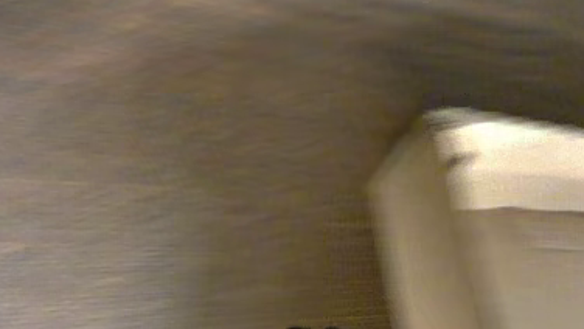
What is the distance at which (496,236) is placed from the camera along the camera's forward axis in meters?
0.167

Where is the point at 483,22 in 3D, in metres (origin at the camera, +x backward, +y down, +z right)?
(-0.177, -0.051, 0.069)

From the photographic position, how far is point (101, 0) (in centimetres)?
14.1

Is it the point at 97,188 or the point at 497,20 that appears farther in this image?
the point at 497,20

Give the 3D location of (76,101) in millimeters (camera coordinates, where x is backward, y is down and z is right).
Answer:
(-144, -17, -59)

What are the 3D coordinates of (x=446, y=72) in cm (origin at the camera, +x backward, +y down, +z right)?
(-17.6, -3.3, 5.5)

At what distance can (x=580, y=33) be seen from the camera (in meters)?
0.190

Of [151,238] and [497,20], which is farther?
[497,20]

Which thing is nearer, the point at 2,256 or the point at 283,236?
the point at 2,256

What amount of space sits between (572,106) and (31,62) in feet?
0.622

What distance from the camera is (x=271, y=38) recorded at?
15.6cm

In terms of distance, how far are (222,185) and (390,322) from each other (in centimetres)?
8.4

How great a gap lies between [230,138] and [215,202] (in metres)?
0.021

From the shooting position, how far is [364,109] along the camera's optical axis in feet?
0.554

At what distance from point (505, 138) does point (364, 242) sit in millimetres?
62

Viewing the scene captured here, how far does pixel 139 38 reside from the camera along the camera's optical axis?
0.478 ft

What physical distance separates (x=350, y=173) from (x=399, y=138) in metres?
0.022

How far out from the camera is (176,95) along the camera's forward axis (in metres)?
0.151

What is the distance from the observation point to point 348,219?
17.4 centimetres

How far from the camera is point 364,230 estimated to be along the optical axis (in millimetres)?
177

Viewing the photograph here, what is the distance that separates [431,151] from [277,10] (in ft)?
0.207
